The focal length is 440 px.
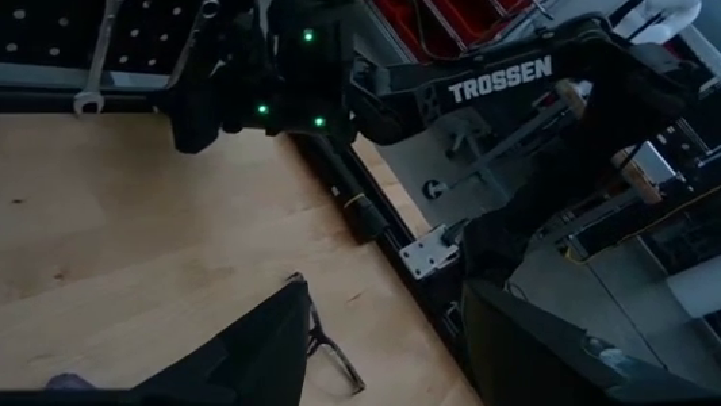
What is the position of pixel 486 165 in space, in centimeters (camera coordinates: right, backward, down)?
(85.7, -304.0, -25.1)

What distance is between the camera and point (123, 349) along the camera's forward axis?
0.33 meters

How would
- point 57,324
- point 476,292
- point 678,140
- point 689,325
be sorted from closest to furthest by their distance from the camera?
point 476,292 < point 57,324 < point 678,140 < point 689,325

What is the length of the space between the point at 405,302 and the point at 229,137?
0.33m

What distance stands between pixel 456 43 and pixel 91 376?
3.44 meters

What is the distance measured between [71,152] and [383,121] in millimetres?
292

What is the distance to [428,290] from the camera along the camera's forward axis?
0.65 metres

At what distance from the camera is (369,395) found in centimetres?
47.9

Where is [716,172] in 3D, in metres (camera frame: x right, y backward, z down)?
(2.815, -3.552, -0.238)

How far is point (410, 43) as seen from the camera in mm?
3505

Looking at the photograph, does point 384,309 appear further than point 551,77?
Yes

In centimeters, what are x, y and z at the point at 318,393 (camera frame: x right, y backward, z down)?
(-4.3, -43.2, 19.3)

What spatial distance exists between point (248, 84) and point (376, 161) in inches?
15.48

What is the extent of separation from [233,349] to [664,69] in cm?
46.5

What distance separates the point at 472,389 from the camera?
62.1 cm

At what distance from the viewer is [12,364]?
10.86 inches

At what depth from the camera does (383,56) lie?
3.55m

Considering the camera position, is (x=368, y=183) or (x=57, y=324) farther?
(x=368, y=183)

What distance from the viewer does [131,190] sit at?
1.374ft

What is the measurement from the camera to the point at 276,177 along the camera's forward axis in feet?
1.92

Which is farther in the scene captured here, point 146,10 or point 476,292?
point 146,10

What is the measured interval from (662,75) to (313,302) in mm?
404

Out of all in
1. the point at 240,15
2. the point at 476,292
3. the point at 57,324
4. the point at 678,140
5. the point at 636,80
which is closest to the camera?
the point at 476,292
